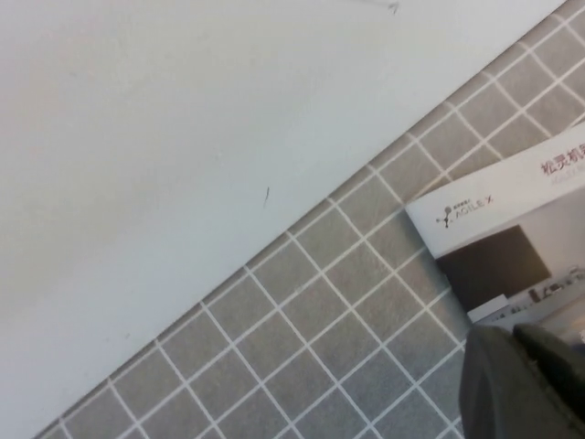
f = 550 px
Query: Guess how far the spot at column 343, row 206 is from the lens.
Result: The camera is 54.3 cm from the spot at column 343, row 206.
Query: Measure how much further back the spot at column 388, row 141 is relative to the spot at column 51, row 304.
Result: 8.3 cm behind.
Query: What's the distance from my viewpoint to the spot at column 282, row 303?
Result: It's roughly 50.6 cm from the lens.
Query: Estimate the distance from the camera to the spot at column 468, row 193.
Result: Somewhere near 54.0 cm.
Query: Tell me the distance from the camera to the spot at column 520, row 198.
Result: About 53.4 cm.
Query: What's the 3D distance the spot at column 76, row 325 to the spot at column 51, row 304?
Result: It's about 3.1 cm.
